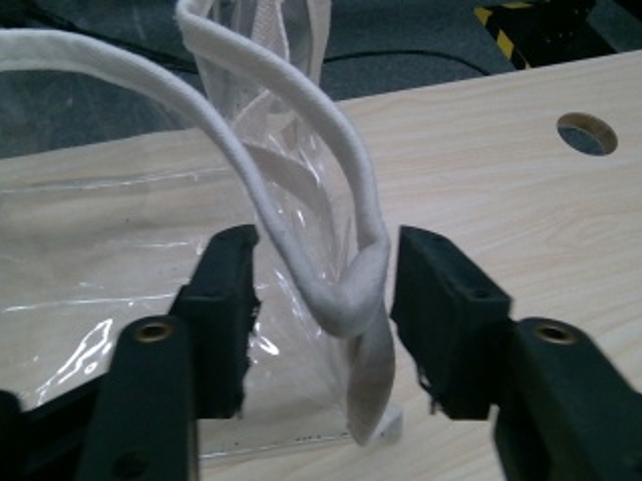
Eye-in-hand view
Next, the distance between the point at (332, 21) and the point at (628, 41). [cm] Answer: Around 97.5cm.
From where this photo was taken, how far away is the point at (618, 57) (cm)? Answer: That's 44.5cm.
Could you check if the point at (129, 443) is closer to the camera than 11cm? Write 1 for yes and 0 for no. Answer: 1
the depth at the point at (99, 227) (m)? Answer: Its depth is about 0.292m.
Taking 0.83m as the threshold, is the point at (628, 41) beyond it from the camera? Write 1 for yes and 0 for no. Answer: 1
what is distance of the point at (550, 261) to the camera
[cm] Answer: The camera is 31.7cm from the point at (550, 261).
